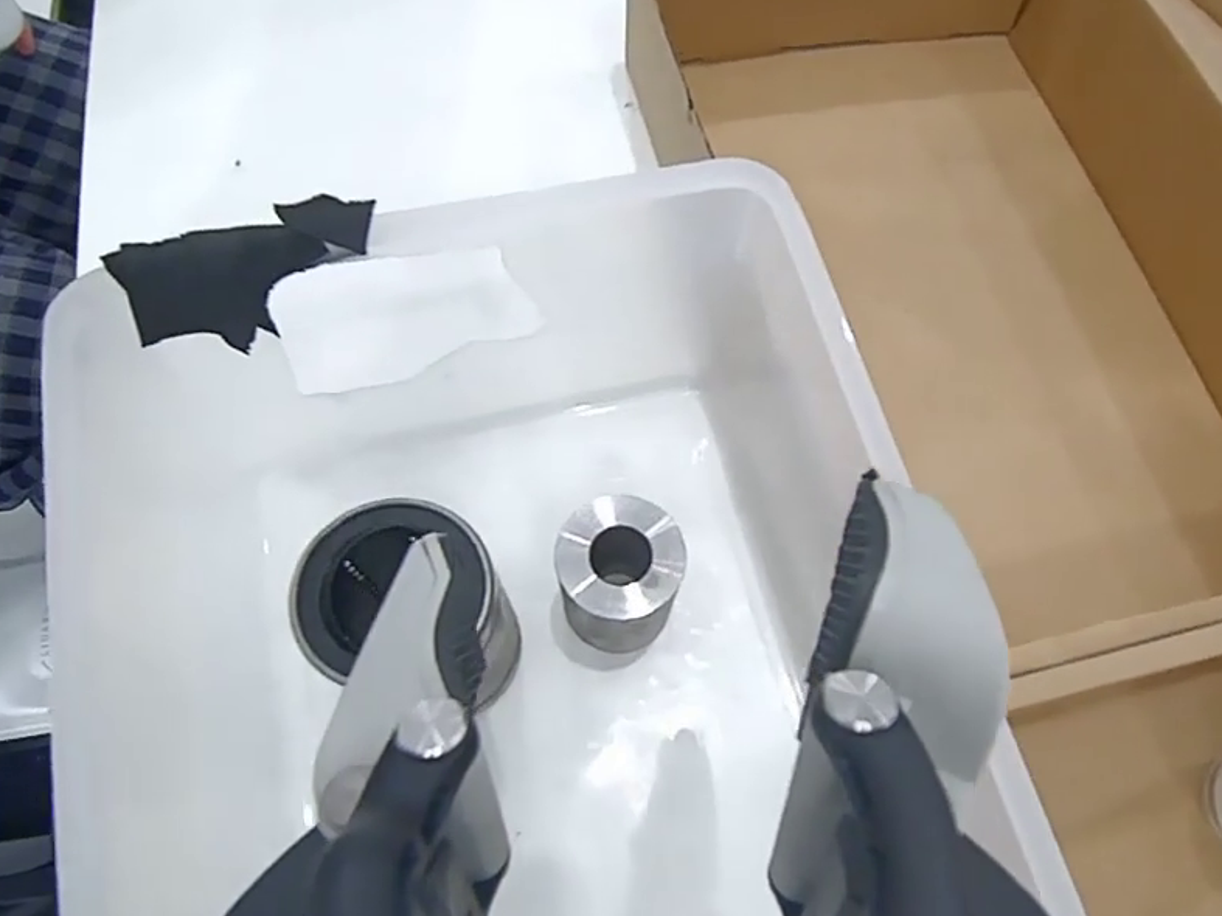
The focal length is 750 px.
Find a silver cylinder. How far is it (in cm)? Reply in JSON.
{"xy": [620, 548], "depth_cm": 22.3}
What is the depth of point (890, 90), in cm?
35.4
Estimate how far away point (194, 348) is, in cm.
20.8
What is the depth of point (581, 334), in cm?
25.1
